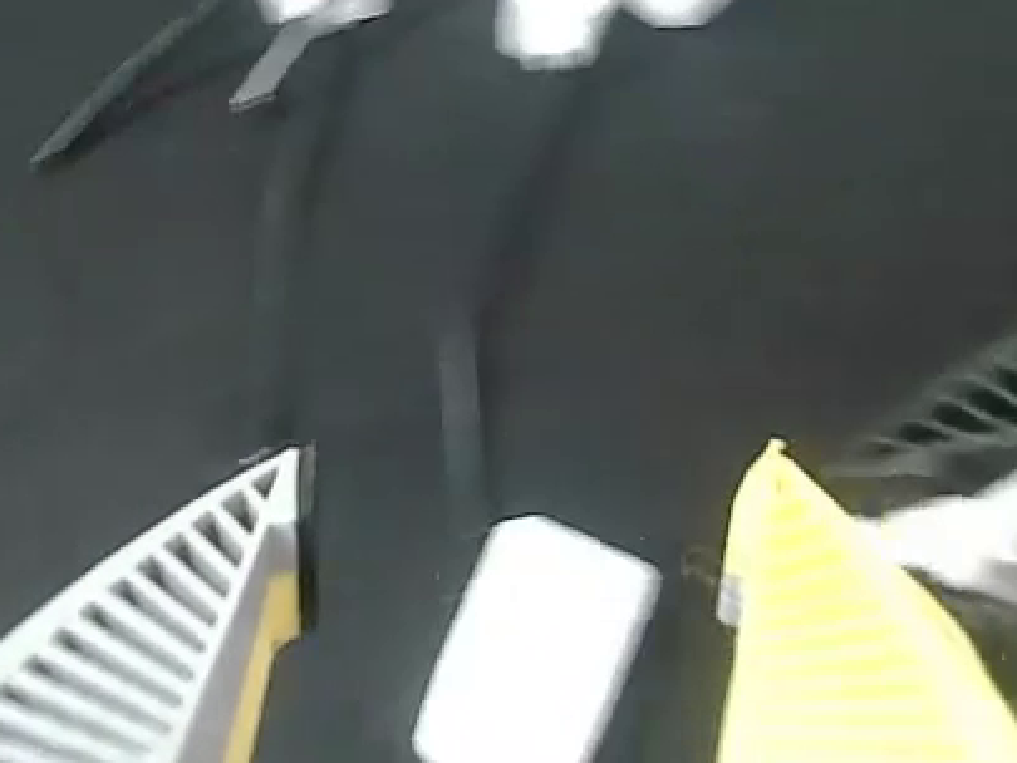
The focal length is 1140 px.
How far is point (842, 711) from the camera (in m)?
0.086
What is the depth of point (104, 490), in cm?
25.3
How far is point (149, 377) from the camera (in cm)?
26.5
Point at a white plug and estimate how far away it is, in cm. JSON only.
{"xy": [553, 613], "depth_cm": 23.0}
